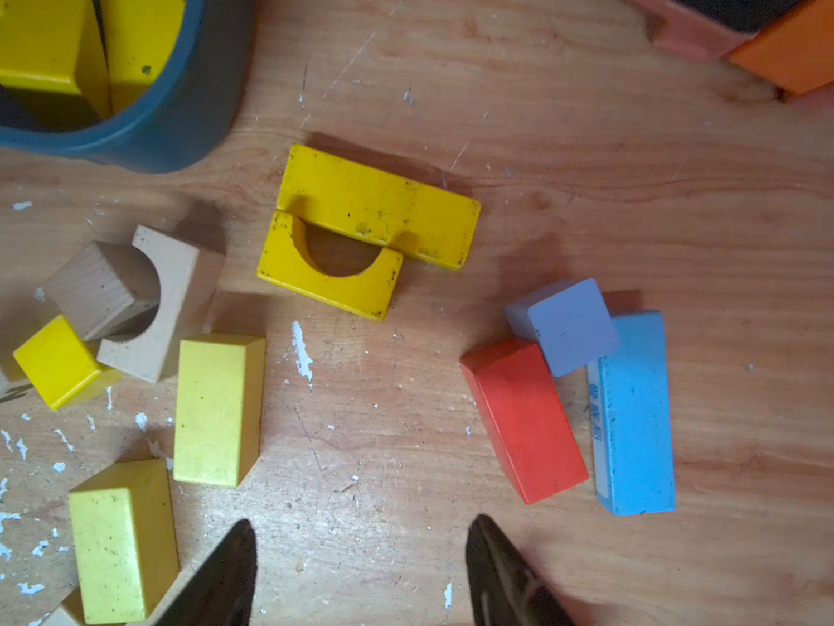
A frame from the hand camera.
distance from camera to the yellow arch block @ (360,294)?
approximately 15.9 centimetres

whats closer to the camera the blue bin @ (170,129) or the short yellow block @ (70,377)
the blue bin

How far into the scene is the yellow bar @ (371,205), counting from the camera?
approximately 17.1 centimetres

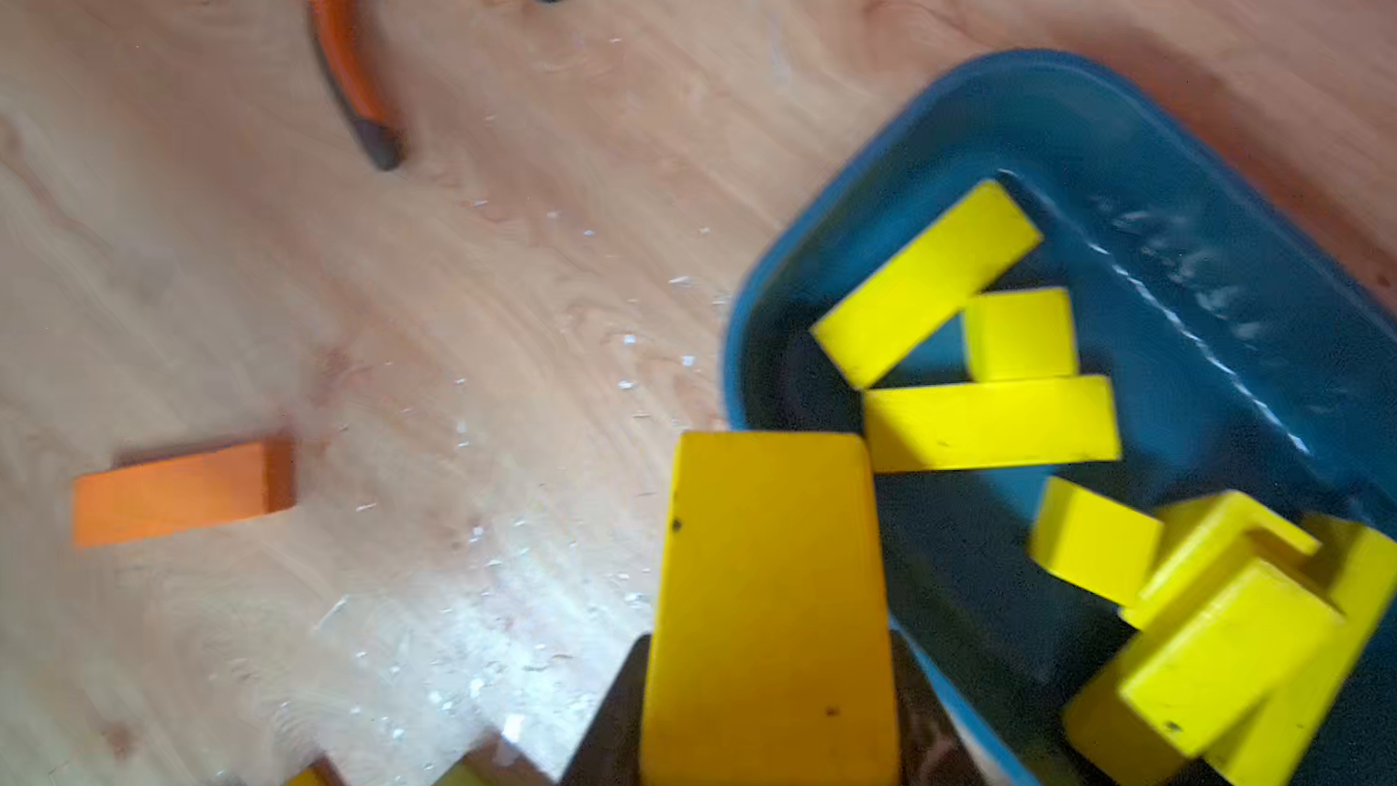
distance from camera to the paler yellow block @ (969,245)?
approximately 23.8 centimetres

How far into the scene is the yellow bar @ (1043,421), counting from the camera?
approximately 22.5 centimetres

